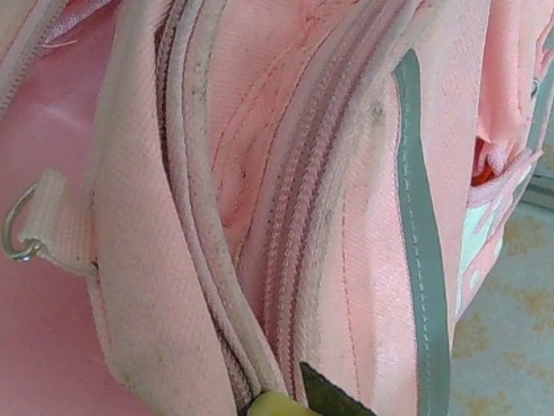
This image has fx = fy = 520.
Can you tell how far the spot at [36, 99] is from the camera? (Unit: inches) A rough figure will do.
7
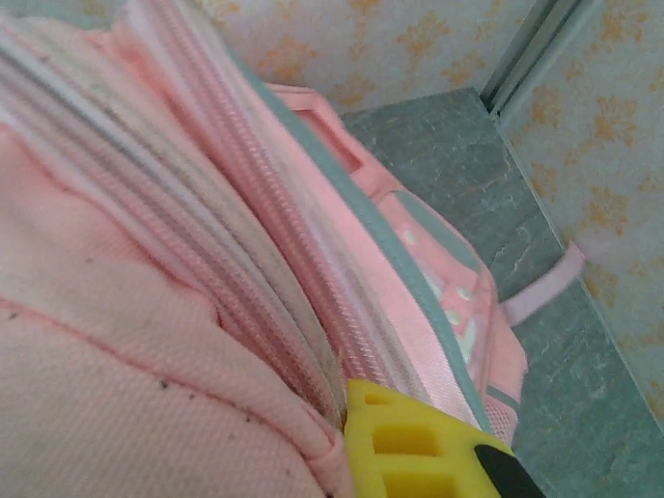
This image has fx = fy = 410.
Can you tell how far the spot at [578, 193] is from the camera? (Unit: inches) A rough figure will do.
18
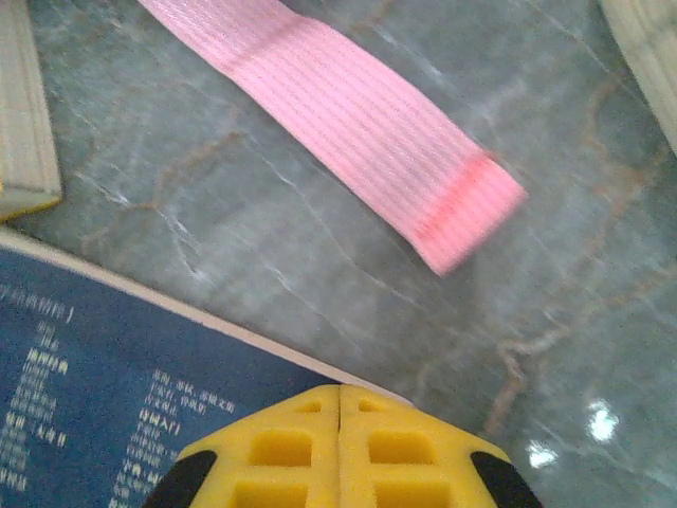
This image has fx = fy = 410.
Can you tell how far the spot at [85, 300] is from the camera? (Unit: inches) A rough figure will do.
4
